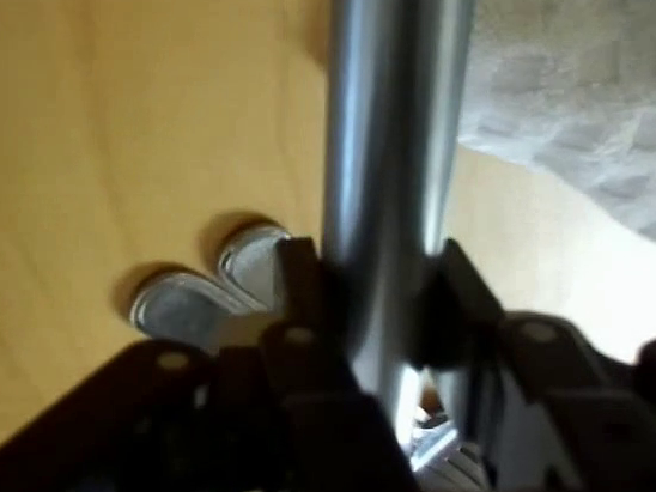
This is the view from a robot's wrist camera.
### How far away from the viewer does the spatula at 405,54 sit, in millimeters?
124 mm

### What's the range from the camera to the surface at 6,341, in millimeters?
229 mm

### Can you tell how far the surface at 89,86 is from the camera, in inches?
7.7 in

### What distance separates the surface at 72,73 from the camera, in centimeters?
19.0 cm

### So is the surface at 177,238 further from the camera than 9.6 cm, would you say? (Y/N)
Y

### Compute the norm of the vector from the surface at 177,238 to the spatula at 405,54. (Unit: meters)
0.123 m

